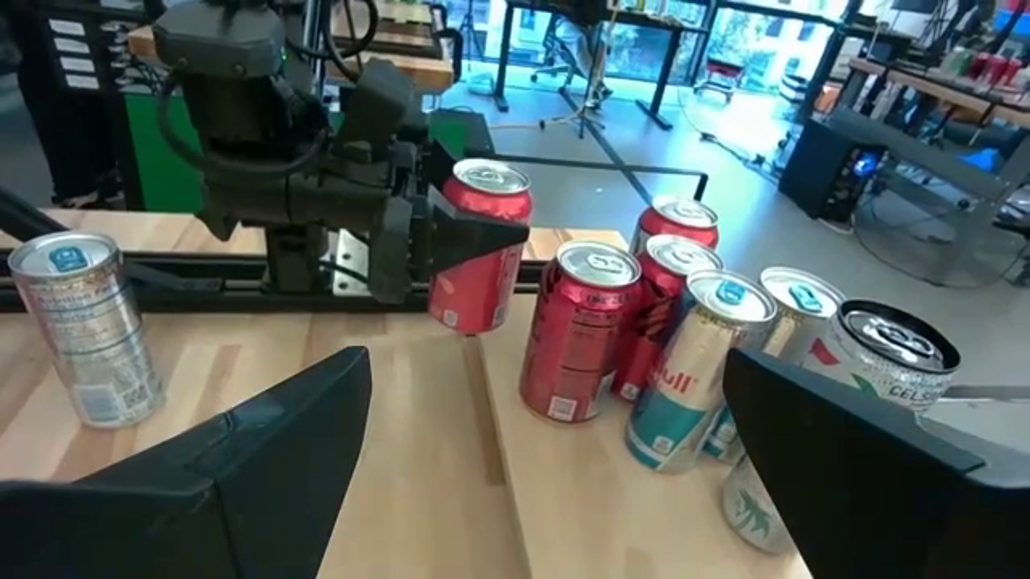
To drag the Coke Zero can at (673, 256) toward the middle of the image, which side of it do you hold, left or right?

left

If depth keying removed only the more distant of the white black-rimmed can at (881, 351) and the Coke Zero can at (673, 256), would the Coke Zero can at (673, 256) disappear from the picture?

yes

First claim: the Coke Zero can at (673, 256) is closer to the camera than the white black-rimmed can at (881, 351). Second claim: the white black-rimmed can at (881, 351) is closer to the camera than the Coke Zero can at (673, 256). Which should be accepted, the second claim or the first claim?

the second claim

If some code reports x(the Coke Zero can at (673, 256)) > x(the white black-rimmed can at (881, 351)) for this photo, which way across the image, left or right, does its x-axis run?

left

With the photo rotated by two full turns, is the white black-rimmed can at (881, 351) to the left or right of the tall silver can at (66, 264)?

right

